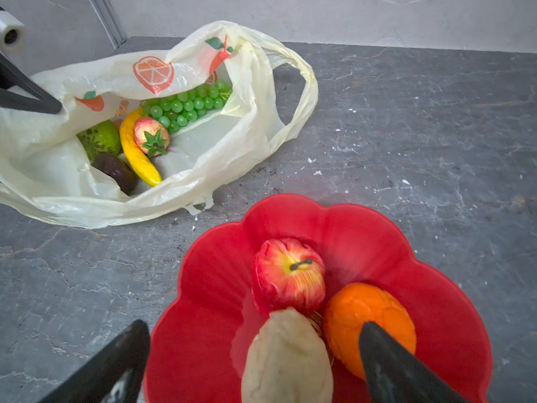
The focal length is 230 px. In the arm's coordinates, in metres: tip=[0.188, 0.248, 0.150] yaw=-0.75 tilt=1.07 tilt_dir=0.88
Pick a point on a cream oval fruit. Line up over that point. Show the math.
Cream oval fruit: pixel (287, 356)
Where the gripper would land: (266, 345)
Error right in the picture ~ 0.014 m
Error up in the picture ~ -0.006 m
Picture right, in the arm's axes = (cos(yaw), sin(yaw)) = (cos(-0.75), sin(-0.75)) = (0.732, -0.682)
Picture up, in the arm's axes = (-sin(yaw), cos(yaw)) = (0.682, 0.732)
Move = error right * picture right + error up * picture up = 0.014 * (0.732, -0.682) + (-0.006) * (0.682, 0.732) = (0.006, -0.014) m
Target = tip + move = (0.188, 0.248) + (0.006, -0.014) = (0.194, 0.234) m
Length of the move = sqrt(0.006**2 + (-0.014)**2) = 0.015 m
Lined up before the move (within 0.02 m)? 0.015 < 0.02, so yes
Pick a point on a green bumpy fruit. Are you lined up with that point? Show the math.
Green bumpy fruit: pixel (100, 138)
Where the gripper would land: (266, 345)
Error right in the picture ~ -0.243 m
Error up in the picture ~ 0.261 m
Picture right, in the arm's axes = (cos(yaw), sin(yaw)) = (cos(-0.75), sin(-0.75)) = (0.732, -0.682)
Picture up, in the arm's axes = (-sin(yaw), cos(yaw)) = (0.682, 0.732)
Move = error right * picture right + error up * picture up = -0.243 * (0.732, -0.682) + 0.261 * (0.682, 0.732) = (0.000, 0.357) m
Target = tip + move = (0.188, 0.248) + (0.000, 0.357) = (0.188, 0.605) m
Length of the move = sqrt(0.000**2 + 0.357**2) = 0.357 m
Lined up (within 0.02 m)? 0.357 >= 0.02, so no
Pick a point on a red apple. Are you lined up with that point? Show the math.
Red apple: pixel (290, 275)
Where the gripper would land: (266, 345)
Error right in the picture ~ 0.022 m
Error up in the picture ~ 0.045 m
Picture right, in the arm's axes = (cos(yaw), sin(yaw)) = (cos(-0.75), sin(-0.75)) = (0.732, -0.682)
Picture up, in the arm's axes = (-sin(yaw), cos(yaw)) = (0.682, 0.732)
Move = error right * picture right + error up * picture up = 0.022 * (0.732, -0.682) + 0.045 * (0.682, 0.732) = (0.047, 0.018) m
Target = tip + move = (0.188, 0.248) + (0.047, 0.018) = (0.235, 0.266) m
Length of the move = sqrt(0.047**2 + 0.018**2) = 0.050 m
Lined up (within 0.02 m)? 0.050 >= 0.02, so no
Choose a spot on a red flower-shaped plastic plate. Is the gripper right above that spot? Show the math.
Red flower-shaped plastic plate: pixel (417, 279)
Where the gripper would land: (266, 345)
Error right in the picture ~ 0.132 m
Error up in the picture ~ 0.045 m
Picture right, in the arm's axes = (cos(yaw), sin(yaw)) = (cos(-0.75), sin(-0.75)) = (0.732, -0.682)
Picture up, in the arm's axes = (-sin(yaw), cos(yaw)) = (0.682, 0.732)
Move = error right * picture right + error up * picture up = 0.132 * (0.732, -0.682) + 0.045 * (0.682, 0.732) = (0.127, -0.057) m
Target = tip + move = (0.188, 0.248) + (0.127, -0.057) = (0.315, 0.191) m
Length of the move = sqrt(0.127**2 + (-0.057)**2) = 0.139 m
Lined up (within 0.02 m)? 0.139 >= 0.02, so no
